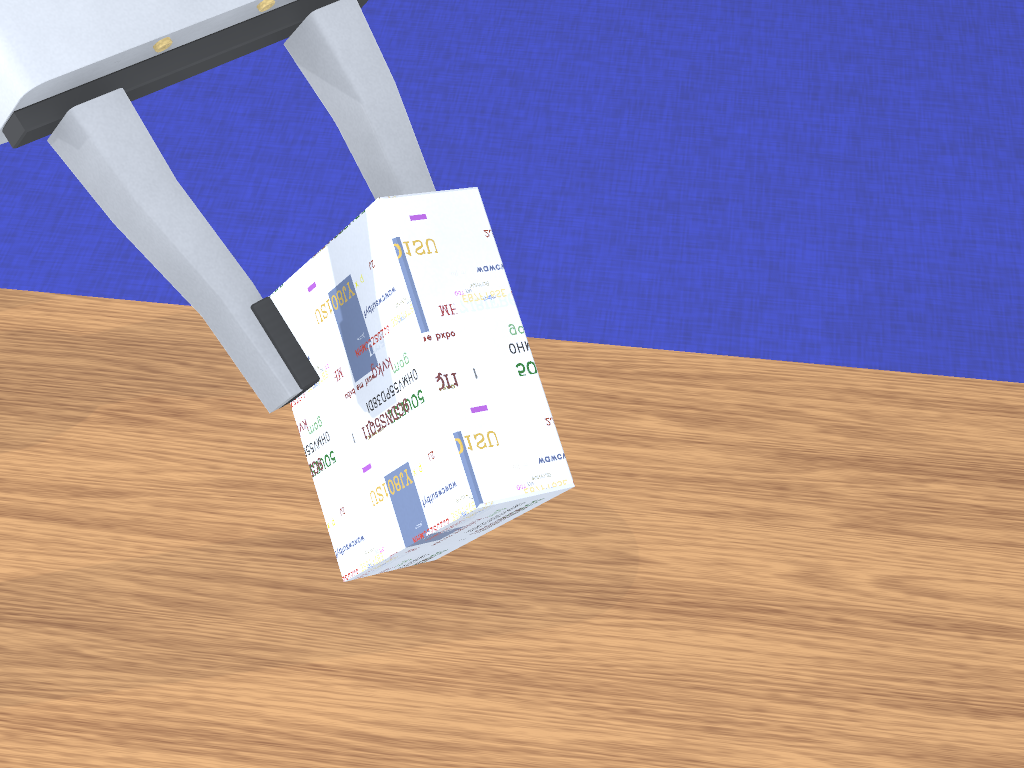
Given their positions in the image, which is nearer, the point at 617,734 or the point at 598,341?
the point at 617,734

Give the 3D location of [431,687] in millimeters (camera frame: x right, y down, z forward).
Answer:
(-36, 136, 845)

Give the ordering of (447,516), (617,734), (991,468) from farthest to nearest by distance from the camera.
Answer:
(991,468), (617,734), (447,516)

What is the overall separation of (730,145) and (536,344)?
143.1cm

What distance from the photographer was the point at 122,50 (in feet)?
1.515

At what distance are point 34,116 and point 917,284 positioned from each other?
183.6cm

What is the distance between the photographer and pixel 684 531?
91.6 centimetres

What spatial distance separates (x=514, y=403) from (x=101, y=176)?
116 mm

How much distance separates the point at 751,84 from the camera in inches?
98.11

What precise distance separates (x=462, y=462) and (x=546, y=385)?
21.33 inches

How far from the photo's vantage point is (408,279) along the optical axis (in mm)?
458

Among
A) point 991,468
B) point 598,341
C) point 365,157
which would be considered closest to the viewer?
point 365,157

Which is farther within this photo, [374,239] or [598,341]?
[598,341]

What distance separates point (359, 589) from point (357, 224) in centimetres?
43.7

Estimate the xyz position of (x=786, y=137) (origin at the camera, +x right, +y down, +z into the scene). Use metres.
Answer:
(0.351, -0.315, 2.406)

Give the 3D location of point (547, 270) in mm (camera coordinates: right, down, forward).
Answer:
(42, -133, 2207)

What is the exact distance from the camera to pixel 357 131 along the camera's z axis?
511mm

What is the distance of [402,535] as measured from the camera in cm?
47.7

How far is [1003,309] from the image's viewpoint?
2.165 m

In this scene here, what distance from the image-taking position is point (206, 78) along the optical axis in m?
2.490

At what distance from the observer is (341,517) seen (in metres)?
0.502

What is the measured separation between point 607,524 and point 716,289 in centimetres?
129.3

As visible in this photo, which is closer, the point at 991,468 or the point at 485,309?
the point at 485,309
